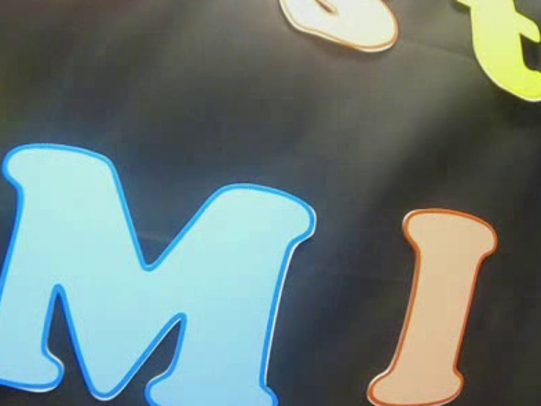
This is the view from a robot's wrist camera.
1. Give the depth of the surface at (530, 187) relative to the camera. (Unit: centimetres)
59.7 centimetres.
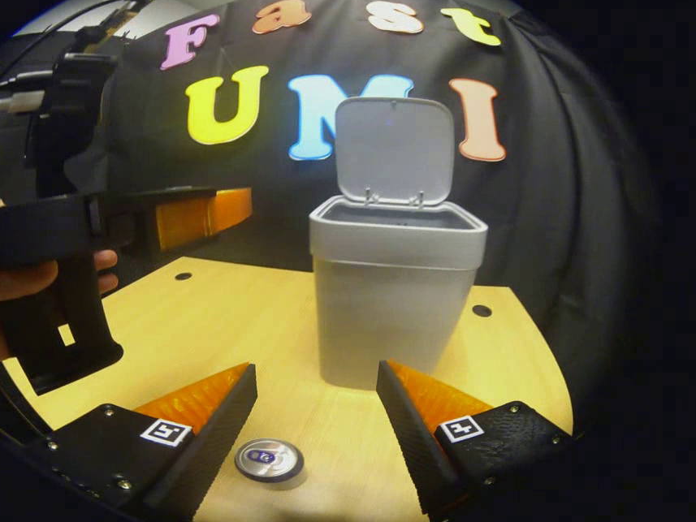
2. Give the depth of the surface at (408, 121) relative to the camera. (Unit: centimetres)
34.2 centimetres.
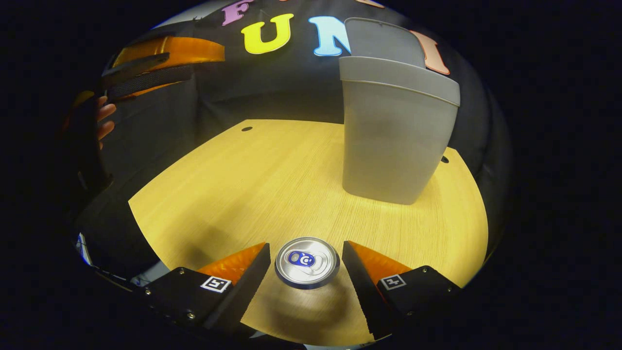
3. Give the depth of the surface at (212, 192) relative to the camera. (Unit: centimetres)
33.0 centimetres.
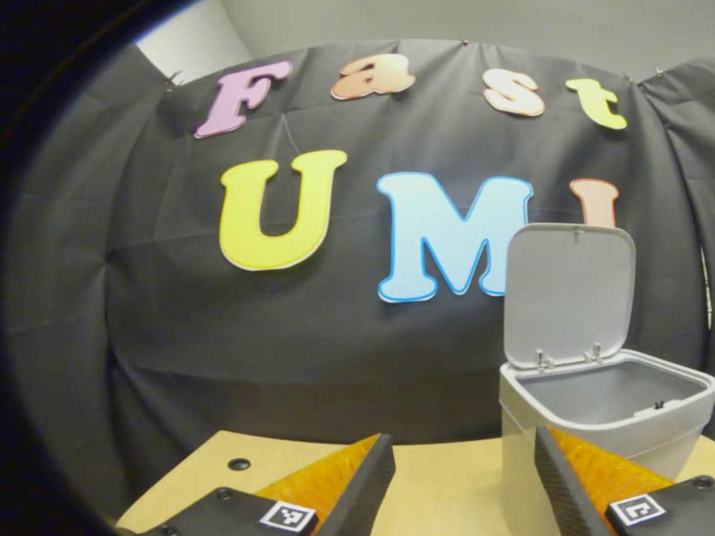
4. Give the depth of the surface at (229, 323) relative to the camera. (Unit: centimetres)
80.9 centimetres.
